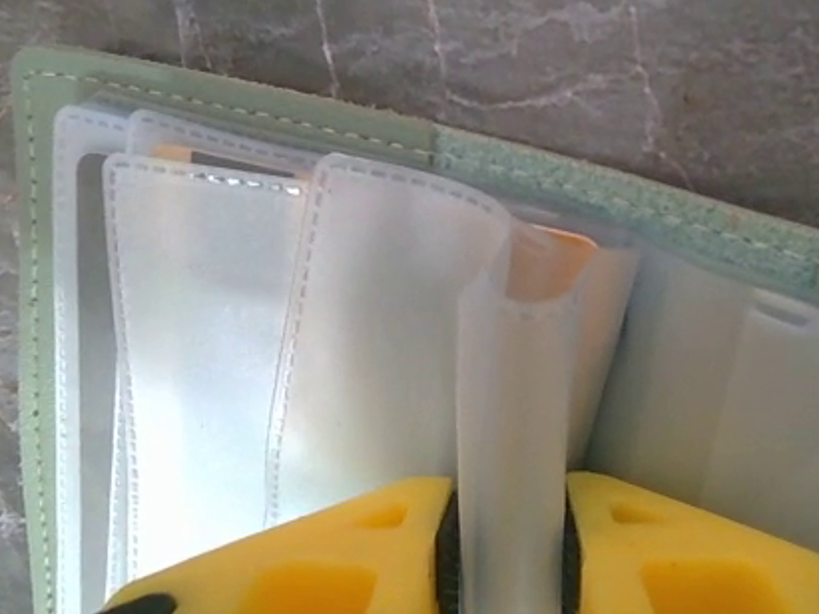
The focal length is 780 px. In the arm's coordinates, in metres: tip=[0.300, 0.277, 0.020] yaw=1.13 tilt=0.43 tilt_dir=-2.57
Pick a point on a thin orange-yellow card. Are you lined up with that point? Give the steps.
Thin orange-yellow card: pixel (550, 266)
Spot straight below the gripper: (511, 507)
Gap right in the picture ≈ 0.007 m
Gap up in the picture ≈ 0.032 m
Picture right, in the arm's axes = (cos(yaw), sin(yaw)) = (cos(1.13), sin(1.13)) = (0.427, 0.904)
Picture up, in the arm's axes = (-sin(yaw), cos(yaw)) = (-0.904, 0.427)
Move = gap right · picture right + gap up · picture up = 0.007 · (0.427, 0.904) + 0.032 · (-0.904, 0.427) = (-0.026, 0.020) m
Target = tip + move = (0.300, 0.277) + (-0.026, 0.020) = (0.274, 0.297) m
Distance to move = √((-0.026)² + 0.020²) = 0.033 m
Lined up (within 0.02 m)? 0.033 ≥ 0.02, so no
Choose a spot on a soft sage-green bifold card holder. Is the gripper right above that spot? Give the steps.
Soft sage-green bifold card holder: pixel (660, 198)
Spot straight below the gripper: (511, 507)
Gap right in the picture ≈ 0.016 m
Gap up in the picture ≈ 0.039 m
Picture right, in the arm's axes = (cos(yaw), sin(yaw)) = (cos(1.13), sin(1.13)) = (0.427, 0.904)
Picture up, in the arm's axes = (-sin(yaw), cos(yaw)) = (-0.904, 0.427)
Move = gap right · picture right + gap up · picture up = 0.016 · (0.427, 0.904) + 0.039 · (-0.904, 0.427) = (-0.028, 0.031) m
Target = tip + move = (0.300, 0.277) + (-0.028, 0.031) = (0.272, 0.308) m
Distance to move = √((-0.028)² + 0.031²) = 0.042 m
Lined up (within 0.02 m)? 0.042 ≥ 0.02, so no
